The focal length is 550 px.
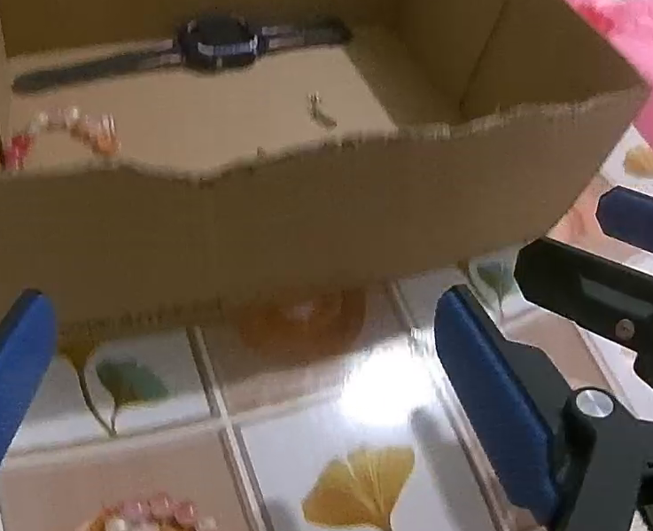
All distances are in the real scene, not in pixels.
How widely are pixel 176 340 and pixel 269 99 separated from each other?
0.163m

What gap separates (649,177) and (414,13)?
0.704 ft

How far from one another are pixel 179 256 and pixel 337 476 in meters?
0.110

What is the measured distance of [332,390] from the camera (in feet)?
0.751

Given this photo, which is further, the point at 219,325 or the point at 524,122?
the point at 219,325

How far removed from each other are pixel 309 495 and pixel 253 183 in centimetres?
12.7

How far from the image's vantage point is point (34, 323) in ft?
0.327

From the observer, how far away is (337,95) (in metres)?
0.330

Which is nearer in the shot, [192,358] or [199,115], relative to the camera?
[192,358]

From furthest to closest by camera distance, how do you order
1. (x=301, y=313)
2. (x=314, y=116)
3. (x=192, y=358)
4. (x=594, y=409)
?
(x=314, y=116) → (x=301, y=313) → (x=192, y=358) → (x=594, y=409)

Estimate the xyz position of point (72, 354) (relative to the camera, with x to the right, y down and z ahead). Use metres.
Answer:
(-0.102, 0.040, 0.205)

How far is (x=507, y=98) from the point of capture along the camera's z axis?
12.33 inches

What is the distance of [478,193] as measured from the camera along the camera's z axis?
21.6 centimetres

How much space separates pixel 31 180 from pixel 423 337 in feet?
0.616

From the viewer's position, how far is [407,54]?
37.4 cm

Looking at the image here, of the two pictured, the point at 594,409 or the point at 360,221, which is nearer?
the point at 594,409

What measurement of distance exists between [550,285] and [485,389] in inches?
2.05

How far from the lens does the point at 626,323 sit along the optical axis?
118 millimetres

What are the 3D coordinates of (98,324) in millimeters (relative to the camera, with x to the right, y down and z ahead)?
(-85, 25, 195)

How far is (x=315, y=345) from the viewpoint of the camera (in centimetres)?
23.8

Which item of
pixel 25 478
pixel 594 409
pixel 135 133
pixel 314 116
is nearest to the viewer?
pixel 594 409

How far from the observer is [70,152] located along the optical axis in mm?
256

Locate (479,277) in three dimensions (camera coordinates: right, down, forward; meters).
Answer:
(0.081, 0.008, 0.281)
